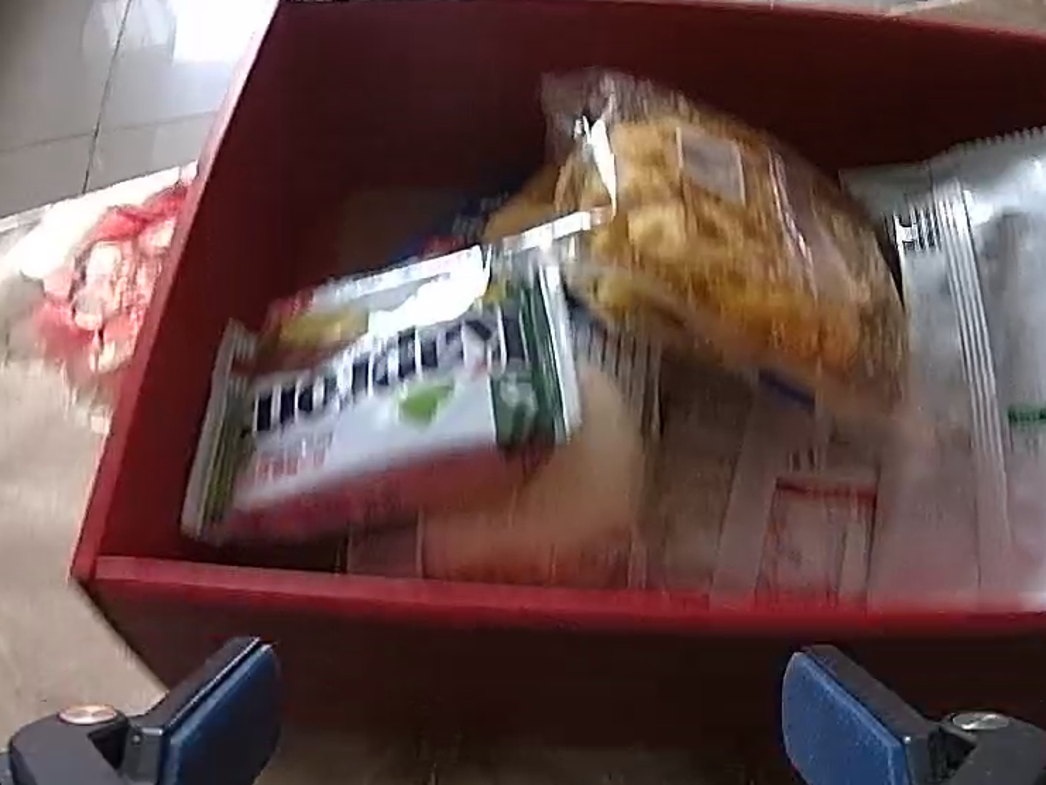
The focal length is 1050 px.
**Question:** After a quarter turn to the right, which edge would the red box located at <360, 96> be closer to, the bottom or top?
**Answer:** top

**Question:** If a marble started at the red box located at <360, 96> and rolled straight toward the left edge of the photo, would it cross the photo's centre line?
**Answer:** no

